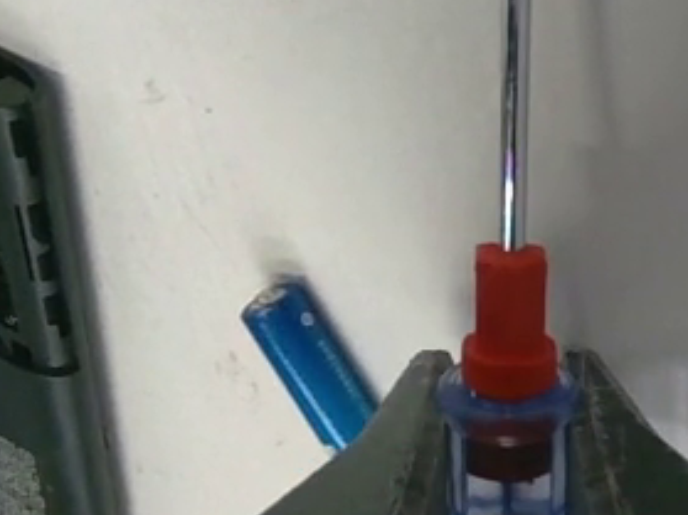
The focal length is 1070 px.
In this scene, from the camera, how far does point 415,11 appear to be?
131 millimetres

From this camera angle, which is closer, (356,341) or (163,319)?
(356,341)

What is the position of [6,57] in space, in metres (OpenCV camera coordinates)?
(-0.054, -0.033, 0.184)

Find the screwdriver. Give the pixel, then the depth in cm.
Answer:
(514, 13), 11.9 cm

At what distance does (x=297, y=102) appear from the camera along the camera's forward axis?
0.500ft

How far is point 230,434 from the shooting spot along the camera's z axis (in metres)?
0.21

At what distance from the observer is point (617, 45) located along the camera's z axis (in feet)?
0.38

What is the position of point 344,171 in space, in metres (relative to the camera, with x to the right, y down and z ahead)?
(0.001, -0.012, 0.155)

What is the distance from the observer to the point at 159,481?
24.2 cm

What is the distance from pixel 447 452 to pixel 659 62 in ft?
0.16

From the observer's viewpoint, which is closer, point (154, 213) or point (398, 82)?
point (398, 82)

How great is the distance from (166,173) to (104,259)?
1.27 inches

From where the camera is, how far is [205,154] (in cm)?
17.0

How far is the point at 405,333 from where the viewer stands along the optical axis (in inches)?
6.54

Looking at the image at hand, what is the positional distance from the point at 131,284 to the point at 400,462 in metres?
0.11

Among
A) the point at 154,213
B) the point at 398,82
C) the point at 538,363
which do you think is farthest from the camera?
the point at 154,213

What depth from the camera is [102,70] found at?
0.571ft

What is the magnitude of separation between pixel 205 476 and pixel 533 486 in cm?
12.4
